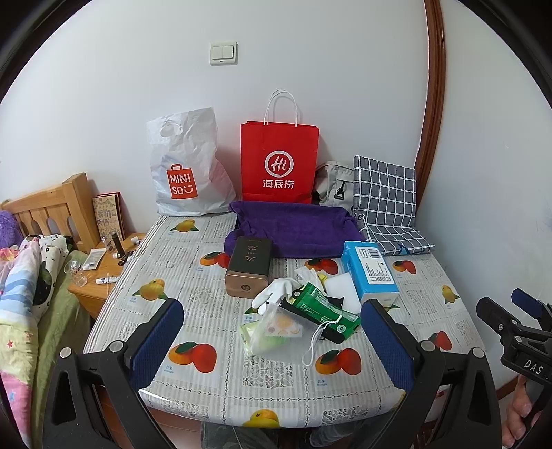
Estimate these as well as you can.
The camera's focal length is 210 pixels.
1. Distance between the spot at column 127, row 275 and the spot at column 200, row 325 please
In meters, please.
distance from the spot at column 127, row 275 to the spot at column 200, row 325 is roughly 0.235 m
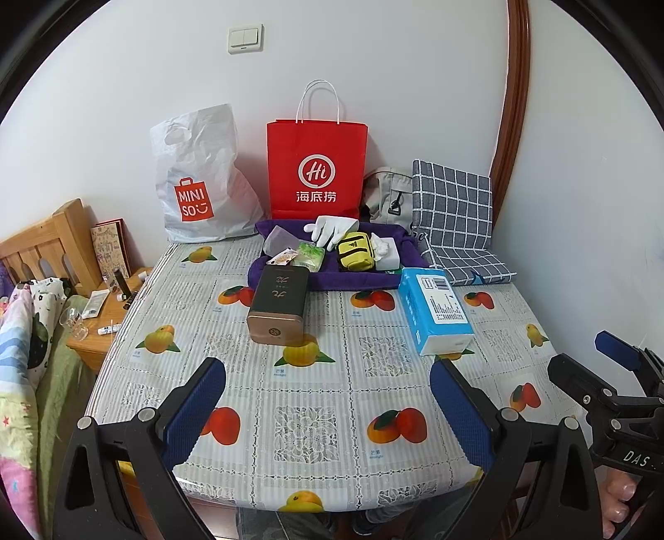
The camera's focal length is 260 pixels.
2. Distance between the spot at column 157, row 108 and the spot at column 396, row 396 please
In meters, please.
distance from the spot at column 157, row 108 to the spot at column 396, row 396 is roughly 0.877 m
